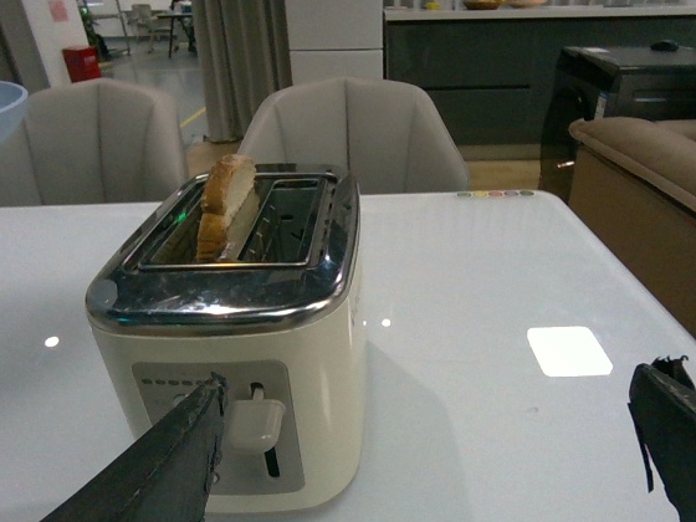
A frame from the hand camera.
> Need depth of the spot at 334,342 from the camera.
~10.9 in
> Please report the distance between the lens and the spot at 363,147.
~40.9 in
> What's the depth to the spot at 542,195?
~33.5 in
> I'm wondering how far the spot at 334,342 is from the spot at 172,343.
~3.4 in
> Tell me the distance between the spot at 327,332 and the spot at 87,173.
~40.3 in
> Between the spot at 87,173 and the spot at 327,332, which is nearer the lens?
the spot at 327,332
